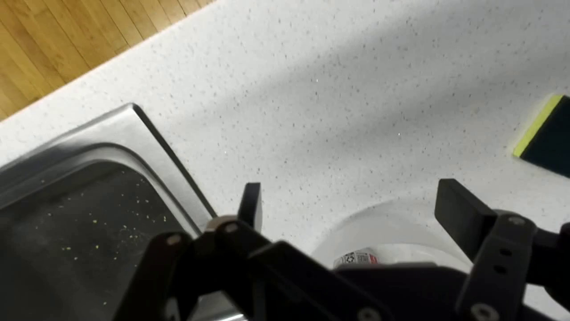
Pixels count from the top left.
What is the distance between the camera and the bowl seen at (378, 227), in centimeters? Depth: 36.9 cm.
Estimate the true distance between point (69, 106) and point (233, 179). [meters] I get 0.185 m.
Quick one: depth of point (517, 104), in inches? 12.6 in, roughly.
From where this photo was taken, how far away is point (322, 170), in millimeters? Depth: 362 mm.
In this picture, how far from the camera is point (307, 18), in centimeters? The camera is 30.0 cm from point (307, 18).
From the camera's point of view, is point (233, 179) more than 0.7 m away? no
